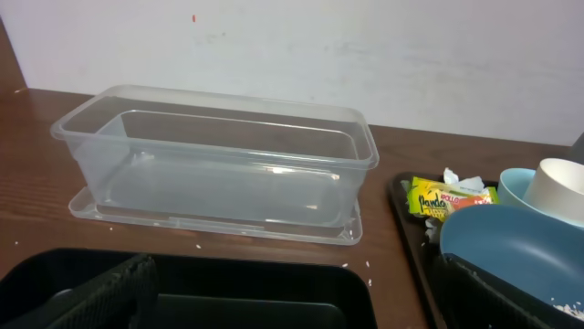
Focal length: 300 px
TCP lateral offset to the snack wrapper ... right: 16.9 cm
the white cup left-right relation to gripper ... right
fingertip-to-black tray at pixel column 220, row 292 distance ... 18.8 cm
